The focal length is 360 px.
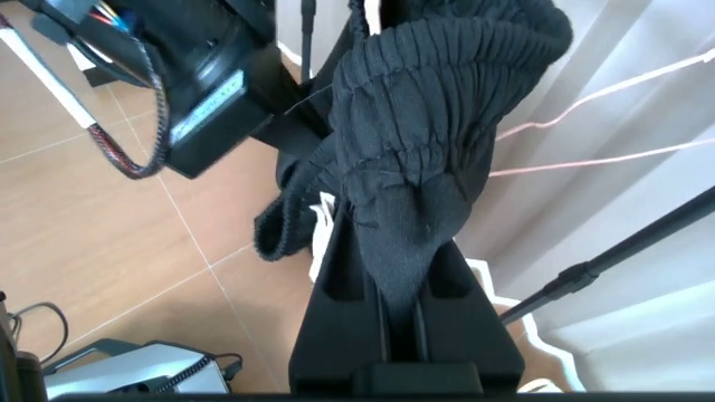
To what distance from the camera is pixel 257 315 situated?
1.237 metres

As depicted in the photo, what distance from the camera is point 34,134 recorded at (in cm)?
152.1

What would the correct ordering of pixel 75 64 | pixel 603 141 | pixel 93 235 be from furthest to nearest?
pixel 75 64 > pixel 93 235 > pixel 603 141

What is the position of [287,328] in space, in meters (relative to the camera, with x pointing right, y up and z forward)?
(-0.218, -0.428, 1.225)

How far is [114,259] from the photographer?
4.178ft

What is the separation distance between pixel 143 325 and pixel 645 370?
5.040ft

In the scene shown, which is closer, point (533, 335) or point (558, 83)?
point (558, 83)

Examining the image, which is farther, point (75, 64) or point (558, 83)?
point (75, 64)

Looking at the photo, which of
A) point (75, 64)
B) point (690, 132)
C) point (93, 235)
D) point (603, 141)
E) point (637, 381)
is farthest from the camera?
point (75, 64)

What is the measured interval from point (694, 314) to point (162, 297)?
1.514 metres

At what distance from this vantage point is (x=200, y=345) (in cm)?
115.8

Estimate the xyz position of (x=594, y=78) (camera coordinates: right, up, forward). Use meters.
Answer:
(0.526, 0.269, 0.760)

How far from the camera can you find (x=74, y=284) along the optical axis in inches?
47.69

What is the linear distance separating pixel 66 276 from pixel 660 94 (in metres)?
1.734

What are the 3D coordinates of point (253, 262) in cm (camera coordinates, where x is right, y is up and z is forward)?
(-36.5, -22.1, 132.9)

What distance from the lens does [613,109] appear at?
76.4 centimetres

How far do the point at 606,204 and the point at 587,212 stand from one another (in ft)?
0.207

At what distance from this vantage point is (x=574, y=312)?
1120 mm

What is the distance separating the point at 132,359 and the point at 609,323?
1314mm

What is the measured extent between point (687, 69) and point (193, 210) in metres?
1.483

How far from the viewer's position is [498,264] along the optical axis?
133.7 centimetres

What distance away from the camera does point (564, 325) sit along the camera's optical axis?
117.2 cm

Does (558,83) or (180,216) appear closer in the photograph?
(558,83)
